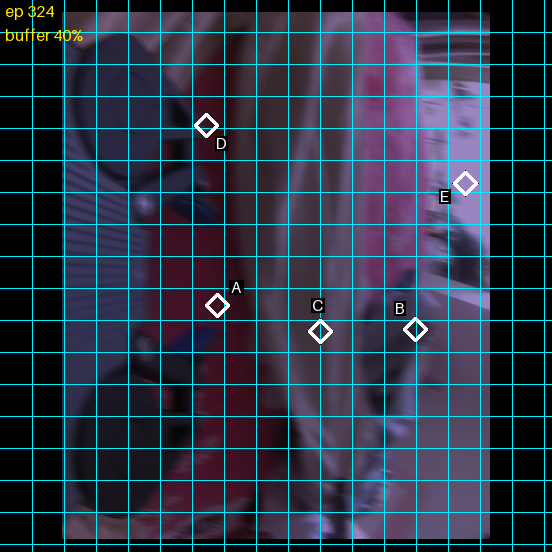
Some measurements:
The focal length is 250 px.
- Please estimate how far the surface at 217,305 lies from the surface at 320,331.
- About 8.7 centimetres
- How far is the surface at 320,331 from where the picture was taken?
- About 19.8 centimetres
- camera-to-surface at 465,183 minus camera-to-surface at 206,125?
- About 155.0 centimetres
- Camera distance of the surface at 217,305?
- About 19.5 centimetres
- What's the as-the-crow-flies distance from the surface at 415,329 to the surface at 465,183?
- About 227.9 centimetres
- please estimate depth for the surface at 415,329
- About 40.9 centimetres
